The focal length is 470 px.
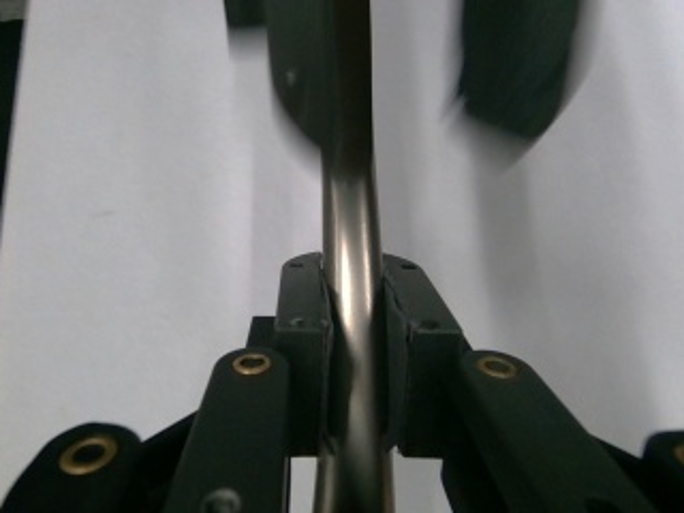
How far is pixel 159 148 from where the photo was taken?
0.466ft

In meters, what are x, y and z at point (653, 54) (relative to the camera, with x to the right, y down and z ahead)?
(0.104, -0.068, 0.166)

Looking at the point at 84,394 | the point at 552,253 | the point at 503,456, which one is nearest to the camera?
the point at 503,456

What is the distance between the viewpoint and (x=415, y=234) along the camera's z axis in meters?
0.14

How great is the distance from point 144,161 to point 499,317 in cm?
11.7

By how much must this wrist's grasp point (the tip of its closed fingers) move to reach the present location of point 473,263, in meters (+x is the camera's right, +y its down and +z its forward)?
(0.040, -0.004, 0.028)

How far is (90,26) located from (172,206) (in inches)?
2.86

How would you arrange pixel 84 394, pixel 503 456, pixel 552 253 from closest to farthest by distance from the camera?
1. pixel 503 456
2. pixel 84 394
3. pixel 552 253

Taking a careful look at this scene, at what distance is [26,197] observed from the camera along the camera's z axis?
0.441 feet

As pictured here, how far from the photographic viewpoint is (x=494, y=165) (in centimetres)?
15.0

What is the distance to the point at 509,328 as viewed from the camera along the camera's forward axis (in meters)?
0.14

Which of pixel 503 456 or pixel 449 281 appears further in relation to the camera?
pixel 449 281

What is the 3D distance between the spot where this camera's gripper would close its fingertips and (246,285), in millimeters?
34

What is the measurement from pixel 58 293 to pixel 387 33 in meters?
0.13

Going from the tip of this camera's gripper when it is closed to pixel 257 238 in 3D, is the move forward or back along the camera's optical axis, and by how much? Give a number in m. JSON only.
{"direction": "forward", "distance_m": 0.025}

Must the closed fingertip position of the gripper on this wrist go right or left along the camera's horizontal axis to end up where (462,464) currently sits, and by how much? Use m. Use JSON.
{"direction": "right", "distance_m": 0.018}

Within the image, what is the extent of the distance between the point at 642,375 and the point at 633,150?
7.0cm

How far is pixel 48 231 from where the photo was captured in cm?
13.2

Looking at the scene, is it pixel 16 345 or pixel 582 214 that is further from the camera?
pixel 582 214

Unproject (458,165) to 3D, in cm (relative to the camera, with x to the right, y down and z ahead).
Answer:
(3.6, -2.8, 14.9)

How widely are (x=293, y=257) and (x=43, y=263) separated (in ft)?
0.24

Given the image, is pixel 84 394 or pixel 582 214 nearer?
pixel 84 394

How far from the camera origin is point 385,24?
0.16 meters

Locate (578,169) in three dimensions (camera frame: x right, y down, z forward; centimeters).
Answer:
(7.4, -2.7, 15.2)

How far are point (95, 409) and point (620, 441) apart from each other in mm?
143

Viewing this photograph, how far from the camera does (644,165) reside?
154 millimetres

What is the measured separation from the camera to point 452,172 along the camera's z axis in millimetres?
148
